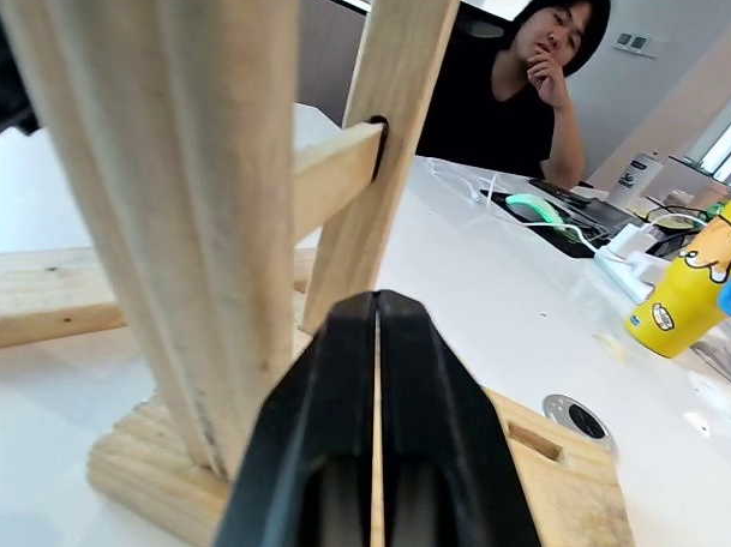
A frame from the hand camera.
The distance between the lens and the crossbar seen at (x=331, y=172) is 4.5 inches.
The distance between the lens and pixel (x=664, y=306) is 16.4 inches.
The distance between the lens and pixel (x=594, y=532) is 6.5 inches.
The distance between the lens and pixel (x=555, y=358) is 13.1 inches.
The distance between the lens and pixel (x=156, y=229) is 2.8 inches.
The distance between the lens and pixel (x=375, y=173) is 6.0 inches.
